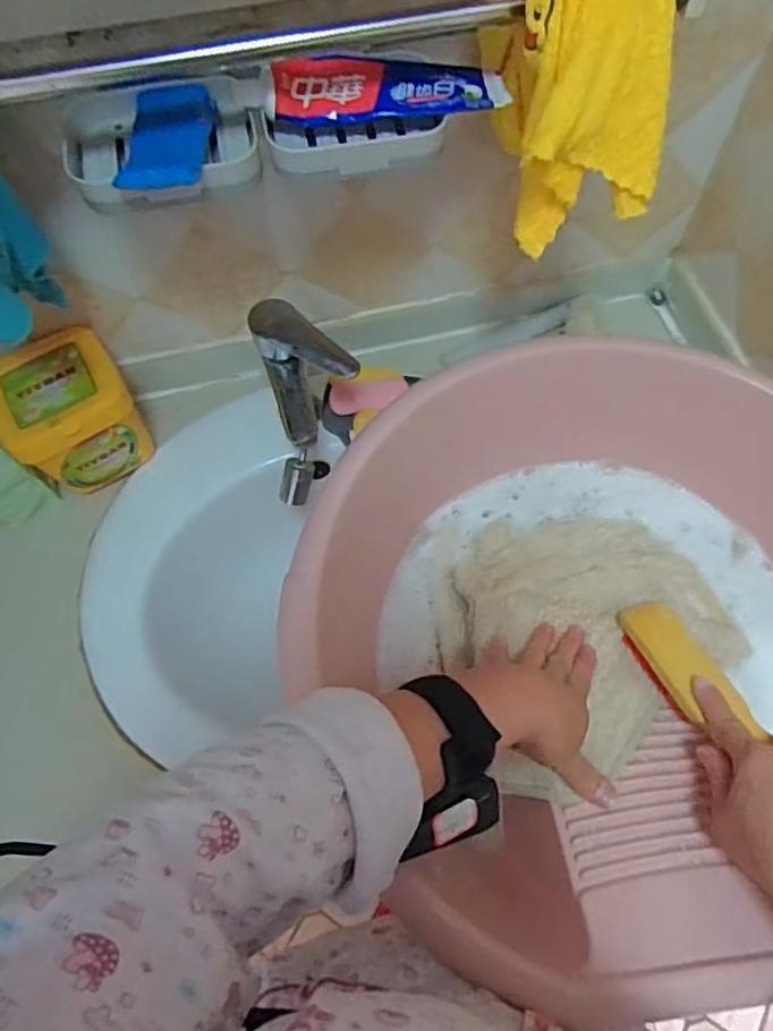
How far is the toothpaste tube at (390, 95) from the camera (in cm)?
45.4
